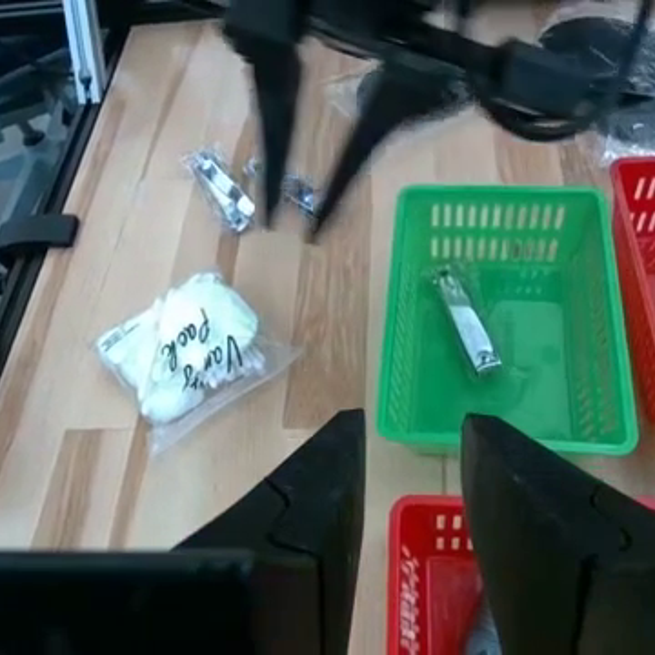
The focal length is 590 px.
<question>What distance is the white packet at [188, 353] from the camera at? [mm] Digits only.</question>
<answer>336</answer>
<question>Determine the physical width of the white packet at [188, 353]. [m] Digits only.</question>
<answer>0.080</answer>
